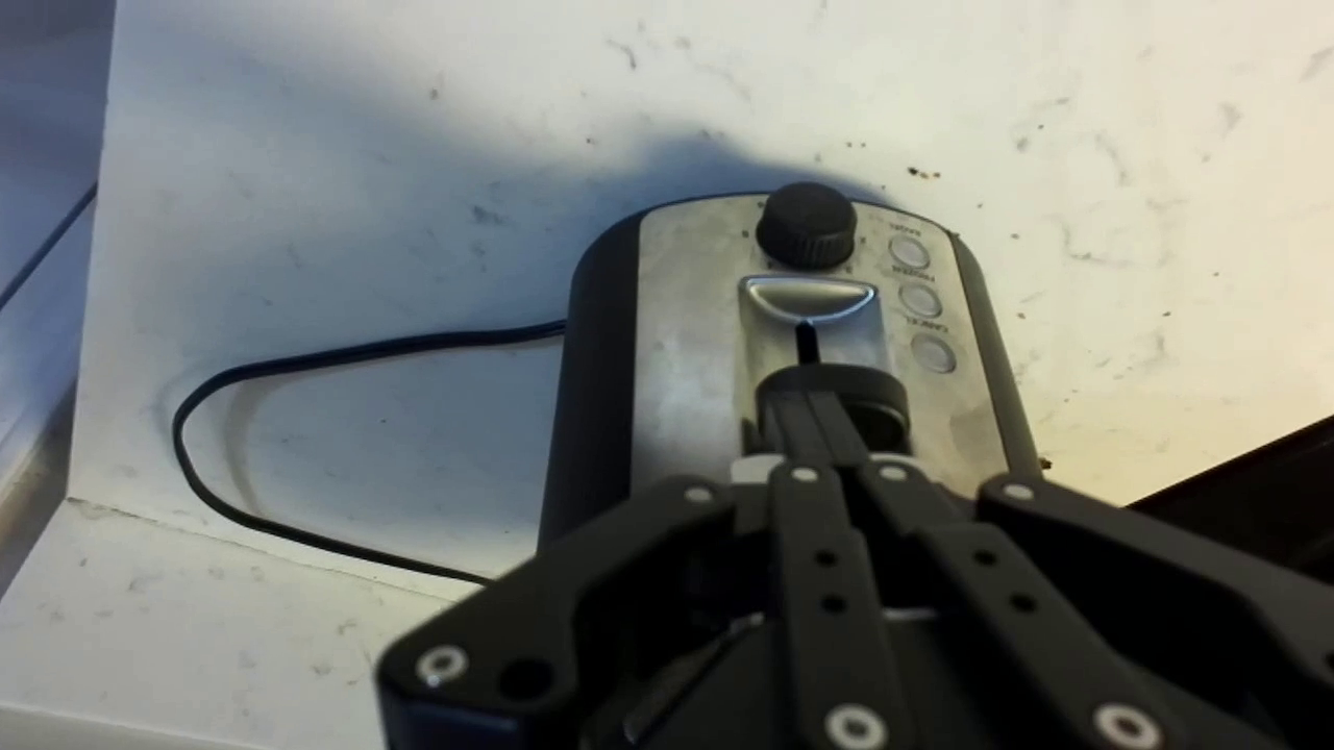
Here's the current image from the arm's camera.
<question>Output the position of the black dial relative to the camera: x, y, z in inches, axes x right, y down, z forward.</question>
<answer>(1.5, -1.7, 8.5)</answer>
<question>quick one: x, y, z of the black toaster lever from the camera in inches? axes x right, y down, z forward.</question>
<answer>(2.0, 0.2, 7.2)</answer>
